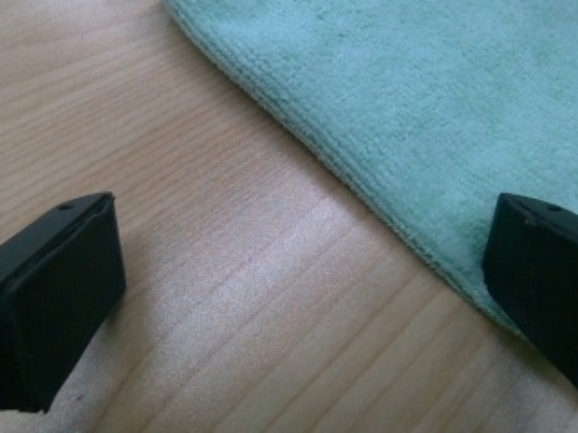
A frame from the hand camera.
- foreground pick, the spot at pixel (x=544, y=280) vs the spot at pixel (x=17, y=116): spot at pixel (x=544, y=280)
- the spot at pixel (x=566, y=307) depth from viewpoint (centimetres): 6.9
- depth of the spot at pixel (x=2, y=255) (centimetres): 6.1
